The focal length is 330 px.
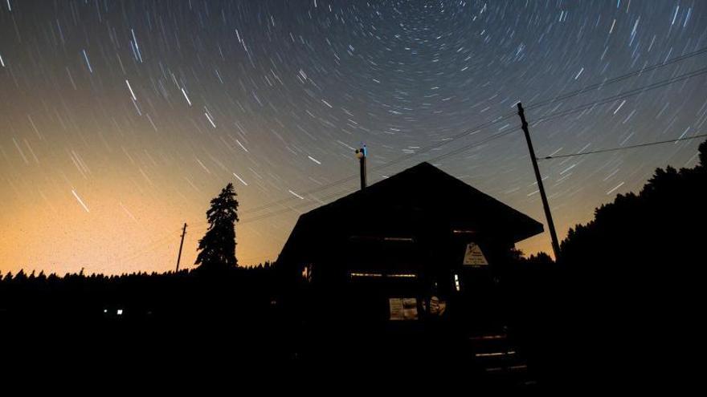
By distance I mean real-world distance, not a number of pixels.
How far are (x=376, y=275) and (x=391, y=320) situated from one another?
4.53 ft

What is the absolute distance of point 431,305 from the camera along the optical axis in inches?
396

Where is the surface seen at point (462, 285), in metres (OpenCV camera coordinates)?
(3.60, 2.87, 10.93)

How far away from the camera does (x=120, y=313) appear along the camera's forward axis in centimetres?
1379

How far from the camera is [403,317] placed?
9953 millimetres

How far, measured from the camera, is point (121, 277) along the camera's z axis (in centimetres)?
1454

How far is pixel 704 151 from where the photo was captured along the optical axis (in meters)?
25.5

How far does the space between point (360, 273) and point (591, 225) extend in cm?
2397

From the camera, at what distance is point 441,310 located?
1005 cm

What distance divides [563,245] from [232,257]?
3097 cm

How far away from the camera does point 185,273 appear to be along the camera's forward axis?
14398 mm

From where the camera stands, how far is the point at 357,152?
50.0 feet

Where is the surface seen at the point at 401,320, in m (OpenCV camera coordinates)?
(1.43, 3.66, 9.91)

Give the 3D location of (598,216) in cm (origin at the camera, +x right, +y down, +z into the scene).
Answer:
(1897, 143, 2566)

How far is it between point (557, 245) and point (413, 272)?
6836 millimetres

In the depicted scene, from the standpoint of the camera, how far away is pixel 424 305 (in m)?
10.2
